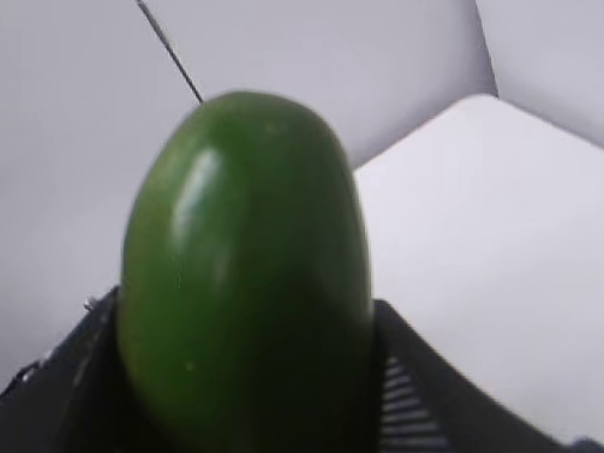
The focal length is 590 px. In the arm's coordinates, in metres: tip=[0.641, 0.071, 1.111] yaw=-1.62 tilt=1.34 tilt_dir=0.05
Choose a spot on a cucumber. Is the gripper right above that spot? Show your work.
Cucumber: at (245, 308)
Spot straight below the gripper: (242, 336)
Gap right in the image ≈ 0.012 m
Gap up in the image ≈ -0.020 m, ignoring height (the point only appears above the landing spot because of the viewpoint)
Image right, in the arm's axes = (cos(yaw), sin(yaw)) = (cos(-1.62), sin(-1.62)) = (-0.049, -0.999)
Image up, in the arm's axes = (-sin(yaw), cos(yaw)) = (0.999, -0.049)
Move = gap right · image right + gap up · image up = 0.012 · (-0.049, -0.999) + (-0.020) · (0.999, -0.049) = (-0.021, -0.011) m
New position = tip + move = (0.641, 0.071) + (-0.021, -0.011) = (0.620, 0.060) m
Length of the move = √((-0.021)² + (-0.011)²) = 0.024 m
Lined up (within 0.02 m)? 0.024 ≥ 0.02, so no
